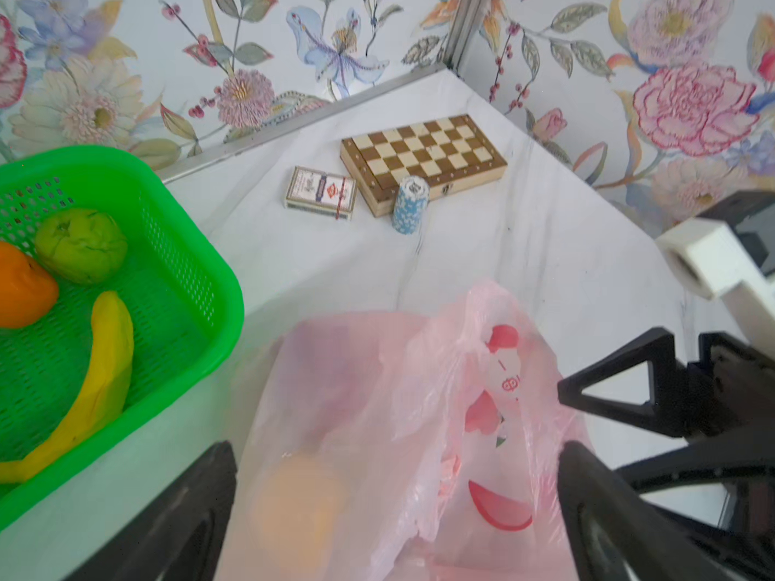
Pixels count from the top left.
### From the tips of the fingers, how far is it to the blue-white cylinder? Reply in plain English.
Distance is 39.0 cm.

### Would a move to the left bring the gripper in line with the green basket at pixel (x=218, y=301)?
yes

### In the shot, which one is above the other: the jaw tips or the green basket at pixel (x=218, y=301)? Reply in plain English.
In the shot, the green basket at pixel (x=218, y=301) is above the jaw tips.

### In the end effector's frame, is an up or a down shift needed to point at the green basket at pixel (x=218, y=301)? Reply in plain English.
It's down in the gripper's frame.

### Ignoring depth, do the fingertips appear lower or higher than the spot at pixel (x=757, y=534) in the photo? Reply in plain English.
The fingertips are higher in the photo.

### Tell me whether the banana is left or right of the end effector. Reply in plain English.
Left, that's it.

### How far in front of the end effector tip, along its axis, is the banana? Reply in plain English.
17.4 cm along the approach axis.

